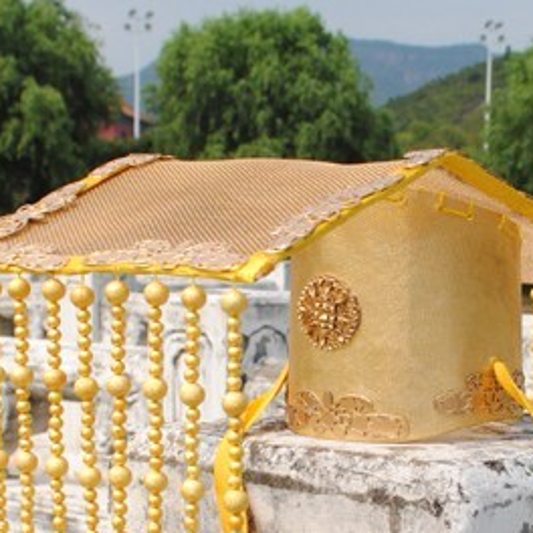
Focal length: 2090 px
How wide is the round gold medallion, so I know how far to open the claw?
3.4 centimeters
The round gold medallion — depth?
98.6 centimeters
